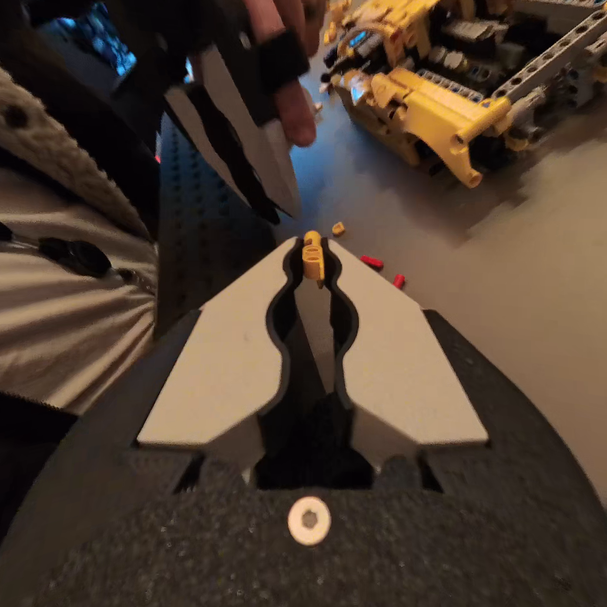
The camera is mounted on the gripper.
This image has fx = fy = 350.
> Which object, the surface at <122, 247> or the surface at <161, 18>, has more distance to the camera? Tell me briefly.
The surface at <122, 247> is further away.
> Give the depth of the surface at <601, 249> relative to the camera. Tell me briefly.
About 0.141 meters from the camera.
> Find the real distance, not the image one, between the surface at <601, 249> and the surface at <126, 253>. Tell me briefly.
Approximately 0.336 meters.
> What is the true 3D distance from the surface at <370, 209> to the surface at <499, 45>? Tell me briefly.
Around 0.111 meters, point to point.
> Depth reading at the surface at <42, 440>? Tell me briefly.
The camera is 0.205 meters from the surface at <42, 440>.
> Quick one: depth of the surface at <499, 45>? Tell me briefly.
Roughly 0.175 meters from the viewpoint.
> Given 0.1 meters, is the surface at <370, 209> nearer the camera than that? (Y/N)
N.
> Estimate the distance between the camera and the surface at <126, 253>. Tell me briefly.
Depth: 0.320 meters.
